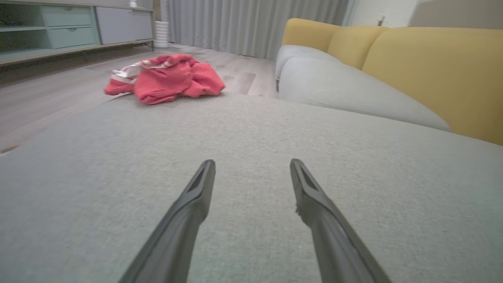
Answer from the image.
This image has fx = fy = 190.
**Question:** Would rotating the camera to the left push the garment at [166, 77] further from the centre of view?
Options: yes | no
**Answer:** no

**Question:** Swinging the camera left or right: which one points it more away from the garment at [166, 77]?
Options: left | right
**Answer:** right

